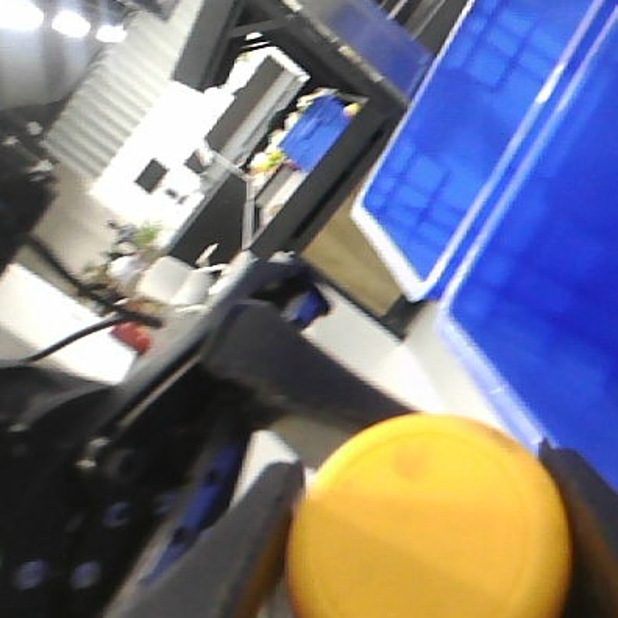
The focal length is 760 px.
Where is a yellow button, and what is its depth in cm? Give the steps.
Pixel: (428, 562)
Edges: (286, 553), (571, 553)
Size in the image = 571 − 286 = 285 px
True size ≈ 3.5 cm
Depth = focal length × true size ÷ size in the image = 760 × 3.5 ÷ 285 = 9.3 cm
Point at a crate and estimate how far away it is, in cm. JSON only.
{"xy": [600, 227], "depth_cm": 53.7}
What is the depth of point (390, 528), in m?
0.097
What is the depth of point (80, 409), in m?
0.176
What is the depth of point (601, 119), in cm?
51.8
